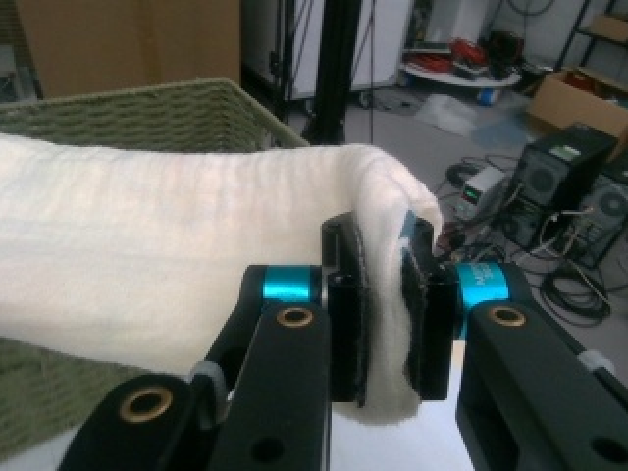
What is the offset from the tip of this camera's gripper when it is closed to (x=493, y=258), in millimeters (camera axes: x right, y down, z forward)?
(613, 72, 1349)

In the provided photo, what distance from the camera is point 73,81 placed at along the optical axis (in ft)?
5.323

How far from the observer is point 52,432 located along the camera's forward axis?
0.284 meters

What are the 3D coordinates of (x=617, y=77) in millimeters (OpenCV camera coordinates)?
(1879, -979, 2552)

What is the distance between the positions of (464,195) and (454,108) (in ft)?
3.522

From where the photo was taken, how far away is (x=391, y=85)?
2410mm

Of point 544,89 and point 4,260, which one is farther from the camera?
point 544,89

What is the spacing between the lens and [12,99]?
172.5 centimetres

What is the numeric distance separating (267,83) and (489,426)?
228.8cm

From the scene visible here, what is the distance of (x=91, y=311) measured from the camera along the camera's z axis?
123mm

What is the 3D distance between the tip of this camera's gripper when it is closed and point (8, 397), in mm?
250

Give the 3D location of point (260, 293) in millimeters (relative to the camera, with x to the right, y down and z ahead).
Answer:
(-10, 11, 81)

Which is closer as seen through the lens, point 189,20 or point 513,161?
point 189,20

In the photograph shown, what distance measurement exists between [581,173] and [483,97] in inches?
54.69

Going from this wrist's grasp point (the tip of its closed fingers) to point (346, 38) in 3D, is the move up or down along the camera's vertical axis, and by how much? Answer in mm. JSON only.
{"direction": "up", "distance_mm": 578}

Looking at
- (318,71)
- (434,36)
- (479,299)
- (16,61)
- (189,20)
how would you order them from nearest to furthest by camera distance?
(479,299), (318,71), (189,20), (16,61), (434,36)

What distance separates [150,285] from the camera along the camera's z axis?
0.125 metres

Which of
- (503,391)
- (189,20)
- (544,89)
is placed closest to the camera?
(503,391)

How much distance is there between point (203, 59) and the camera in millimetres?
1783

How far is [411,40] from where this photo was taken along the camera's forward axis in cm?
263.5

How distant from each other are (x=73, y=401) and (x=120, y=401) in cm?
27.8

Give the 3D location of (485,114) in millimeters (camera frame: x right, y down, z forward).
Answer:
(1015, -712, 2473)

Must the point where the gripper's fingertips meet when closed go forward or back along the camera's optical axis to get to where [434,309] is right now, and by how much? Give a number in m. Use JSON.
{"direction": "back", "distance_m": 0.037}

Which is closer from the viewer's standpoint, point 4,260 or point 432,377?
point 432,377

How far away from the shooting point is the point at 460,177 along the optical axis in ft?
6.154

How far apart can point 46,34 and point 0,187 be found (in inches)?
67.71

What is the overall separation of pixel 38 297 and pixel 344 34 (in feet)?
4.133
